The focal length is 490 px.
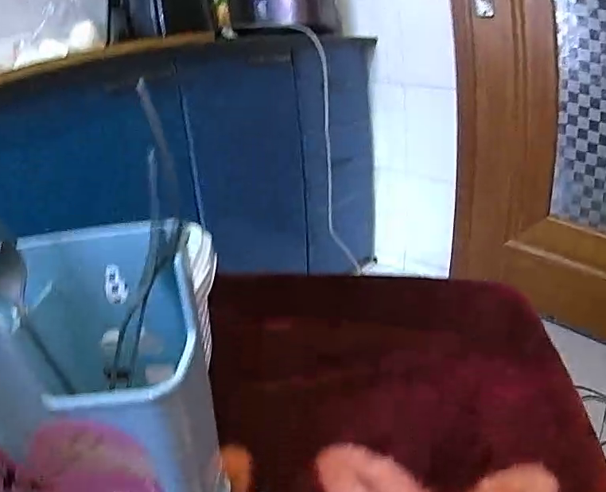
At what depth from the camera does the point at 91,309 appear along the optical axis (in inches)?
7.57

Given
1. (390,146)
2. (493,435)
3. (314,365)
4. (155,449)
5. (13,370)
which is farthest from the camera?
(390,146)

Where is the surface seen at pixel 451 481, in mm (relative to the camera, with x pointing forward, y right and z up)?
(226, 83, -115)

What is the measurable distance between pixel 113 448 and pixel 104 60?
77.9 cm

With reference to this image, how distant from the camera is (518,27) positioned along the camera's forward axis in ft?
3.771

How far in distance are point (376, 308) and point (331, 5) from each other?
122.7cm

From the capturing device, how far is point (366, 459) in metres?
0.243

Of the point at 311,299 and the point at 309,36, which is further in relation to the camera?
the point at 309,36

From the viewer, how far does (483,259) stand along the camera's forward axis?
146.6 centimetres

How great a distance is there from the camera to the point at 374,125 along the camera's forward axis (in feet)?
5.118

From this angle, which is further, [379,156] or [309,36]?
[379,156]

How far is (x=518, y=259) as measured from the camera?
1394 mm

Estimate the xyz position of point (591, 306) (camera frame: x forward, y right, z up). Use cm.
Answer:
(128.1, 87.4, -10.9)

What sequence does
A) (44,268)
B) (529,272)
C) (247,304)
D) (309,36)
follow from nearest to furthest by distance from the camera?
(44,268)
(247,304)
(309,36)
(529,272)

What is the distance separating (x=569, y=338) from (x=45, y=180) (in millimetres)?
1412

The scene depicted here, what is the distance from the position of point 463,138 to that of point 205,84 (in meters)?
0.777

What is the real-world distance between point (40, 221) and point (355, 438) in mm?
665

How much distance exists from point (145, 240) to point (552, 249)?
4.571 ft

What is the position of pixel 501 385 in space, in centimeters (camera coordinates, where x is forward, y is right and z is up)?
(29.7, 13.5, -8.2)

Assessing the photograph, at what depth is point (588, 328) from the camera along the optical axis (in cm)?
130.6

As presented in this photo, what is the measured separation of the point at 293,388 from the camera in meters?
0.299

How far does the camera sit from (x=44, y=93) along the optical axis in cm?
68.5
